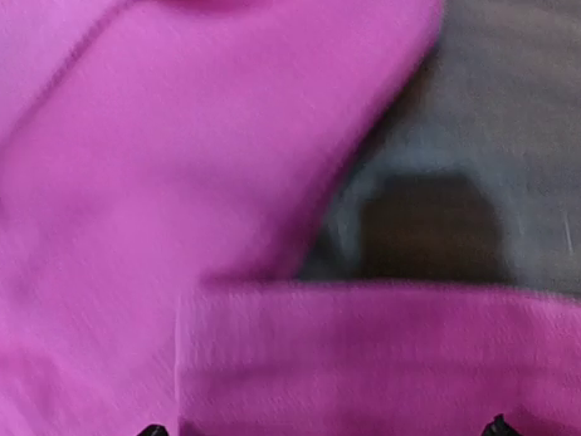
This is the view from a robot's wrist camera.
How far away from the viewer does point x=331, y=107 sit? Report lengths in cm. ~11 cm.
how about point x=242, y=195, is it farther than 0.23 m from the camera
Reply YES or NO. NO.
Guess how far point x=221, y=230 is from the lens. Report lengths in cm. ~11 cm.
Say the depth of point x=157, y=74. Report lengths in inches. ~5 in.
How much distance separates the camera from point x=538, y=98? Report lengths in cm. ~10 cm.
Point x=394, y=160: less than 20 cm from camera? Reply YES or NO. YES.
